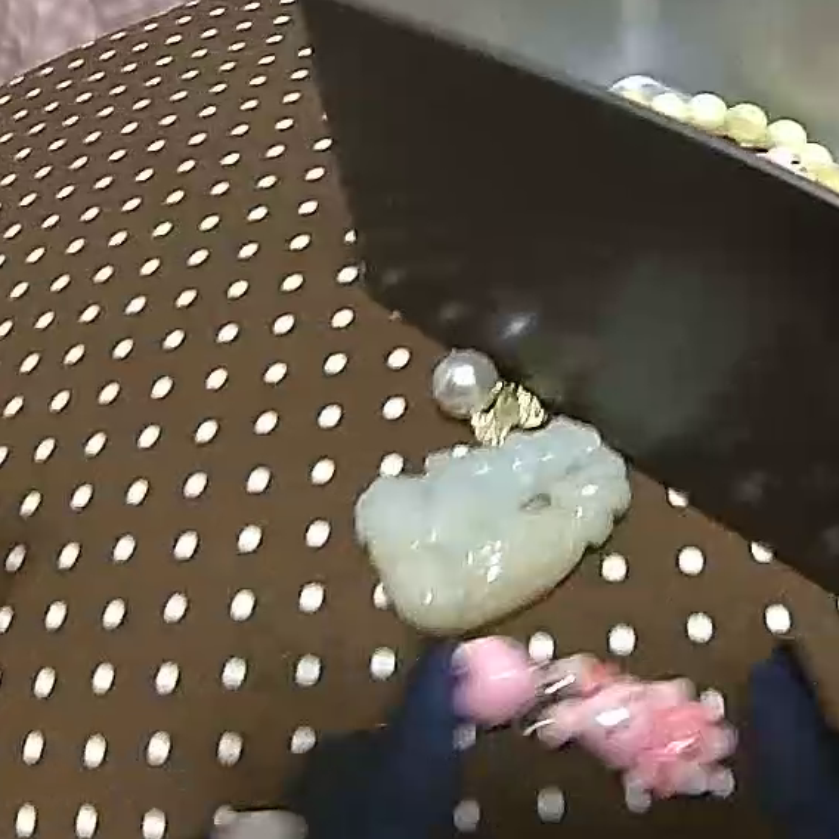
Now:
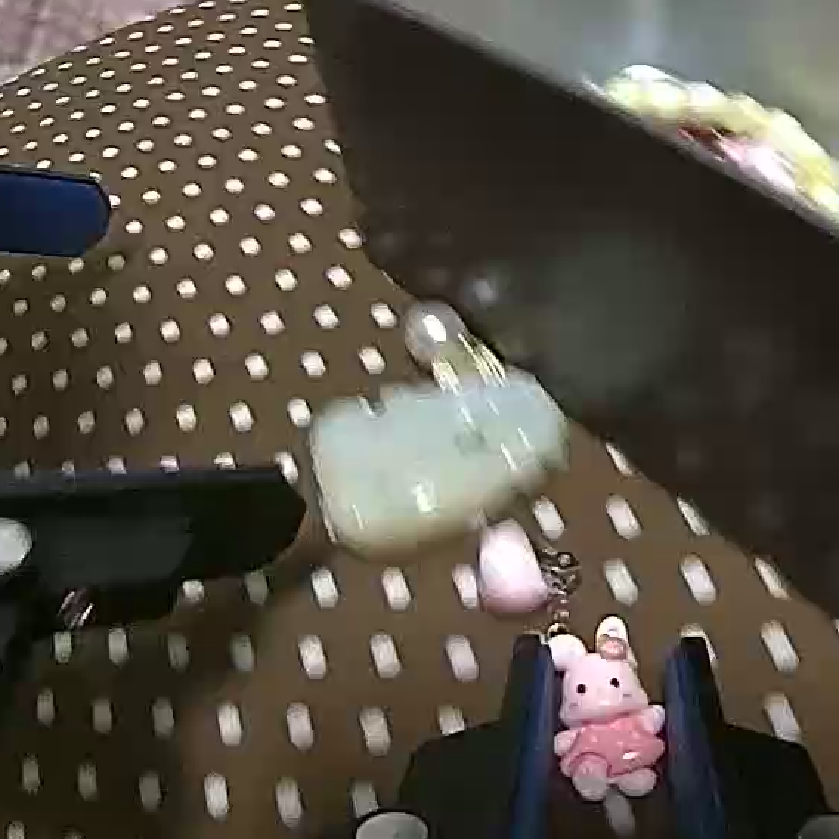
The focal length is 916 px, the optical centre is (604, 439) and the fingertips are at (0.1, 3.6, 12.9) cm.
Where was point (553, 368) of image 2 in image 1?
[599, 405]
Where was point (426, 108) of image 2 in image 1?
[448, 130]
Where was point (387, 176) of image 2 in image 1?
[398, 206]
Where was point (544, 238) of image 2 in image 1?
[585, 265]
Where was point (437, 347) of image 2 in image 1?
[469, 395]
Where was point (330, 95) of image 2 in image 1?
[321, 120]
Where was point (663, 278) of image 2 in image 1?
[718, 300]
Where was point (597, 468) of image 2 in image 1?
[660, 512]
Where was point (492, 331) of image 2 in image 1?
[525, 370]
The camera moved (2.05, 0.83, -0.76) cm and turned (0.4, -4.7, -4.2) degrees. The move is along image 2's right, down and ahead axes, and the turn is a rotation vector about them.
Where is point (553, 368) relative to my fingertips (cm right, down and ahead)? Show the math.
Match in image 1: (599, 405)
Lens distortion: small
Corrected for the turn = (599, 405) rotated by (-0.4, 4.7, 4.2) degrees = (676, 414)
Shift in x = 676 - 553 = 123 px
Pixels from centre = 676 - 604 = 72 px
Depth = (focal length * move right - pixels from centre * move ahead) / shift = (916 * 2.05 - 72 * (-0.76)) / 123 = (1877.8 - (-54.72)) / 123 = 1932.52 / 123 = 15.7 cm
Right of the camera = (x - centre x) * depth / focal length = (553 - 604) * 15.7 / 916 = -0.9 cm
Down from the camera = (y - centre y) * depth / focal length = (368 - 439) * 15.7 / 916 = -1.2 cm
Offset = (right, down, depth) - fingertips = (-0.9, -1.2, 15.7) - (0.1, 3.6, 12.9) = (-1.0, -4.8, 2.8) cm
Would the fingertips close on that exact spot? no
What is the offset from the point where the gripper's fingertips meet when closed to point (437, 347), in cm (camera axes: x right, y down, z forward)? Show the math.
Match in image 1: (469, 395)
Lens distortion: small
Corrected for the turn = (469, 395) rotated by (-0.4, 4.7, 4.2) degrees = (548, 395)
Shift in x = 548 - 437 = 111 px
Pixels from centre = 548 - 604 = -56 px
Depth = (focal length * move right - pixels from centre * move ahead) / shift = (916 * 2.05 - (-56) * (-0.76)) / 111 = (1877.8 - 42.56) / 111 = 1835.24 / 111 = 16.5 cm
Right of the camera = (x - centre x) * depth / focal length = (437 - 604) * 16.5 / 916 = -3.0 cm
Down from the camera = (y - centre y) * depth / focal length = (347 - 439) * 16.5 / 916 = -1.7 cm
Offset = (right, down, depth) - fingertips = (-3.0, -1.7, 16.5) - (0.1, 3.6, 12.9) = (-3.1, -5.3, 3.6) cm
Would the fingertips close on that exact spot? no
